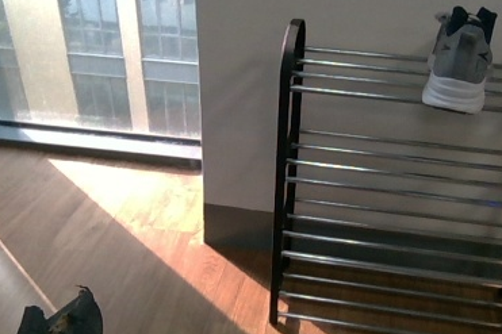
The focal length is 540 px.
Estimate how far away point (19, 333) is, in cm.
8.4
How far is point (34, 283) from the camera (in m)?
1.130
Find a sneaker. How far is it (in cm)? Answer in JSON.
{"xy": [462, 56], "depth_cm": 69.5}
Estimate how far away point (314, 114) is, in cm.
102.9
